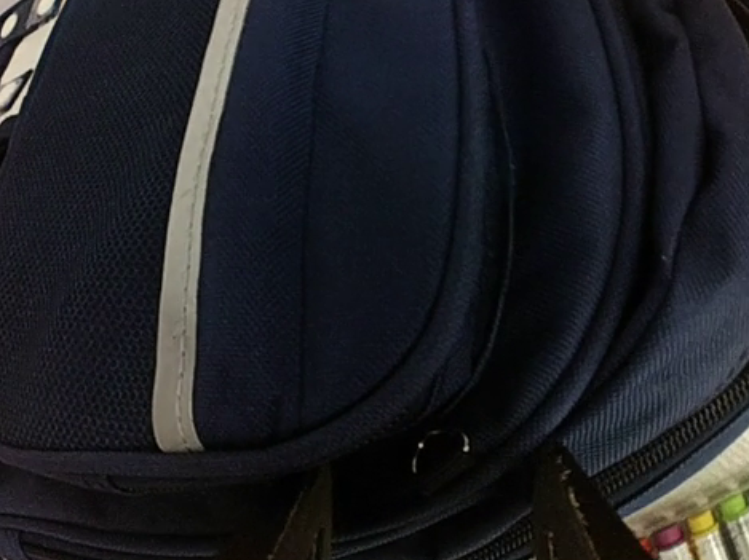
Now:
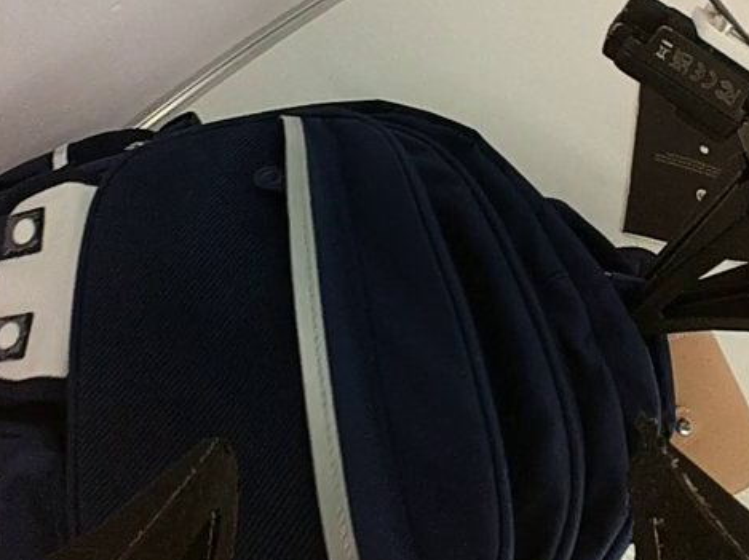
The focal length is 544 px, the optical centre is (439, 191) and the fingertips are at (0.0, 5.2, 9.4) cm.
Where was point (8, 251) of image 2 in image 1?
[30, 24]
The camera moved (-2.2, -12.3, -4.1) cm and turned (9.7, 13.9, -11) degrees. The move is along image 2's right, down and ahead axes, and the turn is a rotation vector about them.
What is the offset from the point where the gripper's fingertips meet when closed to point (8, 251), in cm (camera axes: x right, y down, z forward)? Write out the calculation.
In image 1: (30, 24)
Lens distortion: too large to triangulate
Depth by eye ≈ 21.2 cm
Right of the camera ≈ -21.6 cm
Down from the camera ≈ 3.0 cm
From the fingertips = (right, down, depth) - fingertips = (-21.6, 3.0, 21.2) - (0.0, 5.2, 9.4) = (-21.6, -2.2, 11.8) cm
Would closing now pinch that exact spot? no
